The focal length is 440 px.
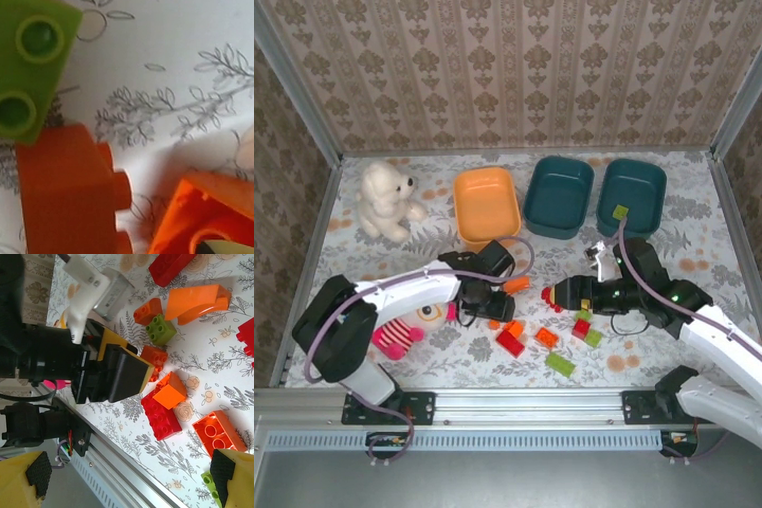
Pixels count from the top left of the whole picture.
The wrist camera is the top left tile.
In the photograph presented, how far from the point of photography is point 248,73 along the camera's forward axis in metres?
0.126

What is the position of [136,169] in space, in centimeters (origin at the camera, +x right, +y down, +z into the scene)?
(0.2, 1.2, 12.7)

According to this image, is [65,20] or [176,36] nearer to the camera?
[65,20]

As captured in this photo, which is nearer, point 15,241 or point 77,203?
point 77,203

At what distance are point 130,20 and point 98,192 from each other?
0.151 feet

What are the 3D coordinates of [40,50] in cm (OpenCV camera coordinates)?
(-1.7, -1.5, 8.5)

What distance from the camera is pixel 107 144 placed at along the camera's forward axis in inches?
4.49

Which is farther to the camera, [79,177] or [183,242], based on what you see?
[183,242]

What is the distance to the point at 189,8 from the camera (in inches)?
4.47

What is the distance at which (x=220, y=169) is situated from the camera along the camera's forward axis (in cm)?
13.5

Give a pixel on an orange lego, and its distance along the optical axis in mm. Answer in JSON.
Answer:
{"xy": [70, 246], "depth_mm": 92}

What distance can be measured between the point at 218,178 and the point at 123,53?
0.153ft

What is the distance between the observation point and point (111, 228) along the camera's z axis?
93mm

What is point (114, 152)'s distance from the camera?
0.123 metres

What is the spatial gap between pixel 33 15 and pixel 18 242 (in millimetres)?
71

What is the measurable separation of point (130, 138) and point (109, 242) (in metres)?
0.036

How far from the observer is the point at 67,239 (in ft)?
0.298

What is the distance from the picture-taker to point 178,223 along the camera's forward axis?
0.418 feet
